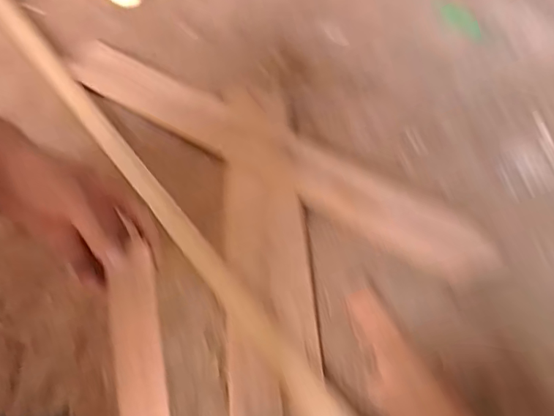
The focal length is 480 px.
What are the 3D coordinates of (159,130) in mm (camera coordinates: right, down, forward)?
(-208, -136, 831)

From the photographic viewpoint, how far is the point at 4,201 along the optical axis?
13.24 inches

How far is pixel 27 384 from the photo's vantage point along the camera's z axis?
55.2 centimetres

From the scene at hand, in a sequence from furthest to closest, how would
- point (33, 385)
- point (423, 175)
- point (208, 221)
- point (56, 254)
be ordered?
point (423, 175) > point (208, 221) > point (56, 254) > point (33, 385)

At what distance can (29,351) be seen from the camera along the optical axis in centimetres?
57.9

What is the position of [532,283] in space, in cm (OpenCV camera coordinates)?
(36.3, 10.7, 70.0)

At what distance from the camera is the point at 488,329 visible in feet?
2.161

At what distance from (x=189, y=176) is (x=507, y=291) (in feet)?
1.660

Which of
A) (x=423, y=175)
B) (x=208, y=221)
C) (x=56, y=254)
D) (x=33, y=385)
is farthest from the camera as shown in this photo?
(x=423, y=175)

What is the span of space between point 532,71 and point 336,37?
1.380 ft

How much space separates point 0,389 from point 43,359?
5.5cm

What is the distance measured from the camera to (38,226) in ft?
1.142

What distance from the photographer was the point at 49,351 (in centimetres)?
57.7

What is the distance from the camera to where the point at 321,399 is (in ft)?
1.831

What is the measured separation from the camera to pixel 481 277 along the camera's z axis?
0.704 m

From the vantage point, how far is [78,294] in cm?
61.3

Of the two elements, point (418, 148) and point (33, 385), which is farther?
point (418, 148)

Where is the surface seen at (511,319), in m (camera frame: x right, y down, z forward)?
(0.319, 0.152, 0.667)

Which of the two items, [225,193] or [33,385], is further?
[225,193]

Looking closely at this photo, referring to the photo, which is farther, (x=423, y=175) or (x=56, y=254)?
(x=423, y=175)

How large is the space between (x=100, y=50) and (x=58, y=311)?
561mm

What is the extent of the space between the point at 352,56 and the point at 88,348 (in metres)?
0.818

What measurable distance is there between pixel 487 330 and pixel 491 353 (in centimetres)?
3.1
